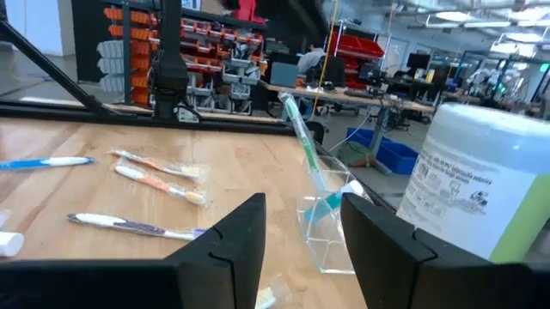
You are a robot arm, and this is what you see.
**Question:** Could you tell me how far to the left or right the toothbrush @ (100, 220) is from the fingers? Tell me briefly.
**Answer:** Best guess: 22.3 centimetres to the left.

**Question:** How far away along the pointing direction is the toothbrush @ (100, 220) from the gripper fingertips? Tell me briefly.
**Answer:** Roughly 18.7 centimetres.

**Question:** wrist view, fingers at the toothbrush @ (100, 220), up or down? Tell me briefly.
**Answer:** Needs to go down.

